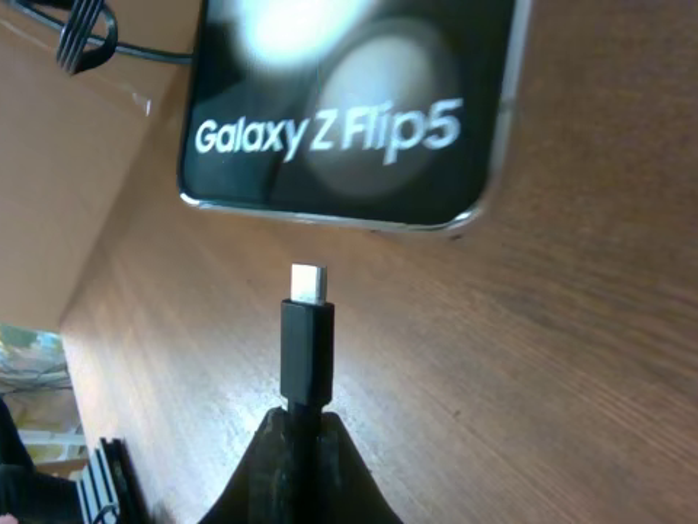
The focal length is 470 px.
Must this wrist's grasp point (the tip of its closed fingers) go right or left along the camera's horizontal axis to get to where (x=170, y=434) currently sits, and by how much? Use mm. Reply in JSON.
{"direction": "left", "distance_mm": 153}

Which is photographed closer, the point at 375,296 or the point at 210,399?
the point at 375,296

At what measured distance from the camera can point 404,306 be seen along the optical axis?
0.942 feet

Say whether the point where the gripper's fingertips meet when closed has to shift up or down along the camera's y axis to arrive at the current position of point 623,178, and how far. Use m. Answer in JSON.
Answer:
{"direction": "up", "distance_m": 0.073}

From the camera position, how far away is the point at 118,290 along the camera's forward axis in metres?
0.598

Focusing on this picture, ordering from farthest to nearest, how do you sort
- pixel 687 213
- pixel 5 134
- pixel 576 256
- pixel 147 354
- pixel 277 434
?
pixel 5 134 > pixel 147 354 > pixel 576 256 > pixel 687 213 > pixel 277 434

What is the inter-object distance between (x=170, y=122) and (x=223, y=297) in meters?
0.345

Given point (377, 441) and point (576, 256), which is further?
point (377, 441)

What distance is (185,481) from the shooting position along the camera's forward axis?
37.9cm

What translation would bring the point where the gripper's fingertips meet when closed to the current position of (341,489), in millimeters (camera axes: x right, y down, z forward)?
(7, -4, -32)

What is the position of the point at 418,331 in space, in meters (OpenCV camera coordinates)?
(0.039, 0.040, 0.276)

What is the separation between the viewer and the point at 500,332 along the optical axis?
244 millimetres

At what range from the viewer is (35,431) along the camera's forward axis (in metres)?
1.910

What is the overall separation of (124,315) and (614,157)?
53.1 cm

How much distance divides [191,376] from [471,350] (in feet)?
0.902

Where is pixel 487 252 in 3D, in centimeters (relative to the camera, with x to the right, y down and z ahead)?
(7.5, -0.5, 26.2)

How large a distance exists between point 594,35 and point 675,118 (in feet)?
0.231

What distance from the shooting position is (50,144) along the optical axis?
24.33 inches

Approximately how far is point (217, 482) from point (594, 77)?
361 mm

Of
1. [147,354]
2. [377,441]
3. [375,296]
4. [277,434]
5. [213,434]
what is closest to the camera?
[277,434]

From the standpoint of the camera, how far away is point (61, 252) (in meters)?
0.685

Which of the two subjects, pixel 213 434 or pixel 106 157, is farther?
pixel 106 157

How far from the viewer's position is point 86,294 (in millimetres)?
677

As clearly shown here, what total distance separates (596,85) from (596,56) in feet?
0.060

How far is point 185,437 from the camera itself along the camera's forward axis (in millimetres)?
397

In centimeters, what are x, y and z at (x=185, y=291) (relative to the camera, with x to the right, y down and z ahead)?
(-16.9, 3.1, 47.5)

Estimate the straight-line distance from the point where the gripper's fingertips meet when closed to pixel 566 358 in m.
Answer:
0.164
